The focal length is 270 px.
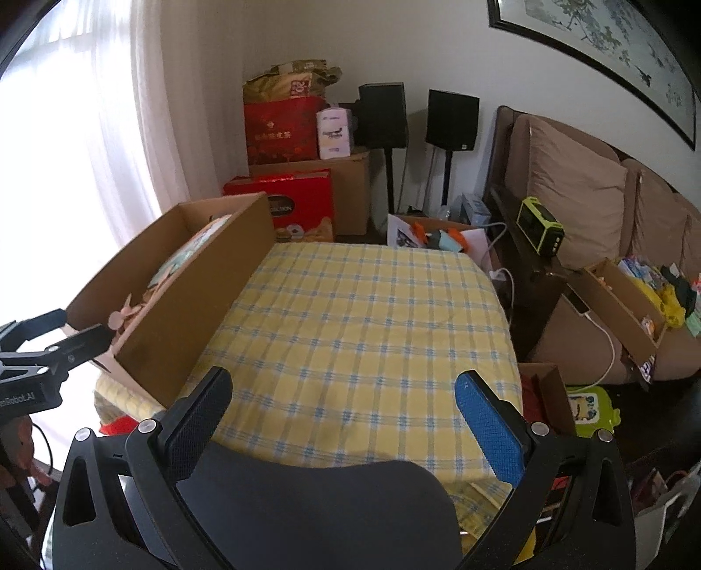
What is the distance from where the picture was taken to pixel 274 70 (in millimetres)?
656

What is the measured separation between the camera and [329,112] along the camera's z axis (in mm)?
678

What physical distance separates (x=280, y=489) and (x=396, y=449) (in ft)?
0.38

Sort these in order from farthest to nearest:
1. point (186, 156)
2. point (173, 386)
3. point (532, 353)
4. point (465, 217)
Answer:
point (465, 217) → point (532, 353) → point (186, 156) → point (173, 386)

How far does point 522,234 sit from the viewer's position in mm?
576

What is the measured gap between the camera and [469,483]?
19.6 centimetres

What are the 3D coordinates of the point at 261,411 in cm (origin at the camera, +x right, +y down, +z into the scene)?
(-9.0, 13.1, 26.2)

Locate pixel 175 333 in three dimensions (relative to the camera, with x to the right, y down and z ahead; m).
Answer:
(-0.201, 0.051, 0.274)

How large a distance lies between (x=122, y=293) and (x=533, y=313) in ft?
2.81

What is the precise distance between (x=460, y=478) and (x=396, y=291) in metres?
0.28

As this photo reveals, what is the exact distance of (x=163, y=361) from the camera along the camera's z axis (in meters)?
0.25

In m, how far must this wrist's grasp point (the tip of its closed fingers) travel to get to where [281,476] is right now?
0.14

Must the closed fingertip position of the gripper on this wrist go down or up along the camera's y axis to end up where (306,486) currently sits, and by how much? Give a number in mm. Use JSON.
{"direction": "down", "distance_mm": 121}

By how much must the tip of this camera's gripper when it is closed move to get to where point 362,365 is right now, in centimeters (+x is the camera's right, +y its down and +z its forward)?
(2.1, 5.1, 18.0)

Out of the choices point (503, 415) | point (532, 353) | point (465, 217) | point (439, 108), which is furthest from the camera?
point (465, 217)

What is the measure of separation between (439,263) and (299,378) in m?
0.31

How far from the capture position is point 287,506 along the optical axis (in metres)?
0.16

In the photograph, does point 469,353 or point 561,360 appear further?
point 561,360

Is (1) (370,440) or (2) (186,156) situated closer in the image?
(1) (370,440)

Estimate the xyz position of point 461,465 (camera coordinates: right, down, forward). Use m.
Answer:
(0.114, 0.171, 0.203)

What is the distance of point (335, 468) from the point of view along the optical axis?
0.19m

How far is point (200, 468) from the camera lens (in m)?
0.17

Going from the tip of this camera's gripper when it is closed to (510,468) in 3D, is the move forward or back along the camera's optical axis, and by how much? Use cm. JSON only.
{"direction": "back", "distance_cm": 7.5}

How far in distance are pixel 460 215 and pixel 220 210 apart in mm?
1012

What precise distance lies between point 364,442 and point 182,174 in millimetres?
603

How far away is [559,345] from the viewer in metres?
0.50

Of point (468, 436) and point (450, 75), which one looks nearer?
point (468, 436)
